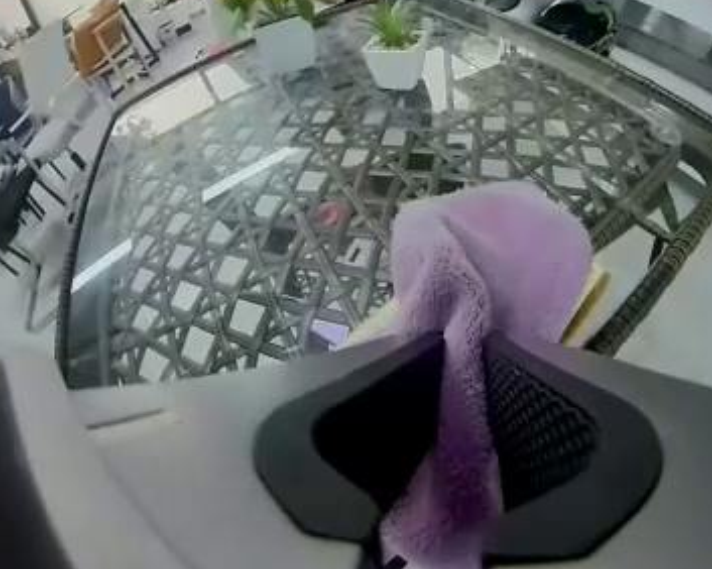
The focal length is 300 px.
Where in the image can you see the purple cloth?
(487, 257)

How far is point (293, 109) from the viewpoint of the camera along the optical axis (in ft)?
1.027

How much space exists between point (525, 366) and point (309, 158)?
0.252 metres

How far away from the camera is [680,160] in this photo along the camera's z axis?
140mm

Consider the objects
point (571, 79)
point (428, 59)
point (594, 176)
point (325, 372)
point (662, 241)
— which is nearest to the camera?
point (325, 372)

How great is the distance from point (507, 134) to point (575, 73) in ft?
0.483

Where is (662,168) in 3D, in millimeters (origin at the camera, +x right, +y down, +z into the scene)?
(240, -78, 147)

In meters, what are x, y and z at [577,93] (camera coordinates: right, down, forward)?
(0.217, -0.186, 0.206)

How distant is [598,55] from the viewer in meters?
0.205

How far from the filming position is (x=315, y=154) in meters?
0.269

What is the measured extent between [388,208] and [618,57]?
1.536 m

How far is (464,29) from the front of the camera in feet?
1.033

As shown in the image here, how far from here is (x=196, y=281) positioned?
245mm

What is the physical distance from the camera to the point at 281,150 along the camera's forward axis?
0.285 metres

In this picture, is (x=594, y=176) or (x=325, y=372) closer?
(x=325, y=372)

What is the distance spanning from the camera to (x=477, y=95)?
24.5 cm

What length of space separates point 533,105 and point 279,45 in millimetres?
302

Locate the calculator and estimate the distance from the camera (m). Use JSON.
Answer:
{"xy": [585, 305], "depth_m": 0.126}

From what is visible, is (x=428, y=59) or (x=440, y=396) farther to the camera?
(x=428, y=59)
